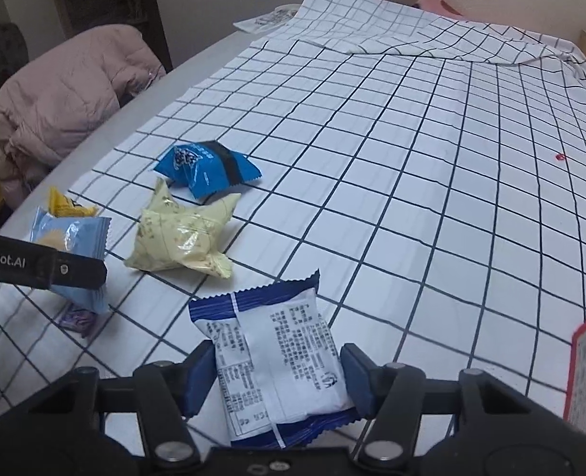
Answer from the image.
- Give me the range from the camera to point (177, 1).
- The estimated depth of point (177, 1) from the camera is 937 mm.
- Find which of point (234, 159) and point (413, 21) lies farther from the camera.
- Of point (234, 159) and point (413, 21), the one farther from the camera is point (413, 21).
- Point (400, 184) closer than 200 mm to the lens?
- No
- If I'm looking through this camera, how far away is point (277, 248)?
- The z-distance from the camera to point (277, 248) is 265 mm.
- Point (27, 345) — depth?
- In camera coordinates, point (27, 345) has a depth of 215 mm.
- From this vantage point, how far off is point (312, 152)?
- In camera coordinates, point (312, 152) has a depth of 342 mm.
